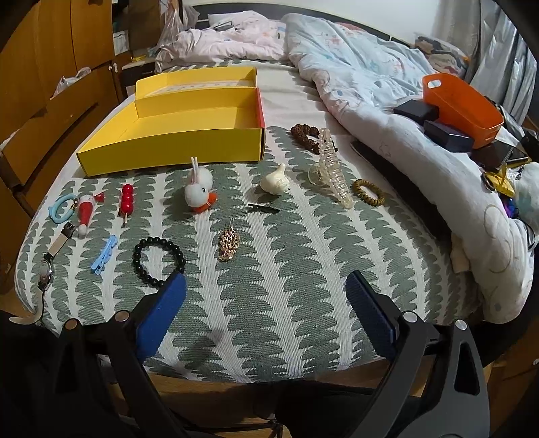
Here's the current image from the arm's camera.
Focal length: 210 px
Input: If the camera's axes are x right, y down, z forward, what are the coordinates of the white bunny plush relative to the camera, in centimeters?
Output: (-7.4, -3.1, 22.5)
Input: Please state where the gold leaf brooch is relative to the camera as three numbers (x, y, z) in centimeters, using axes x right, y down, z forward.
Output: (-4.1, 3.1, 23.1)
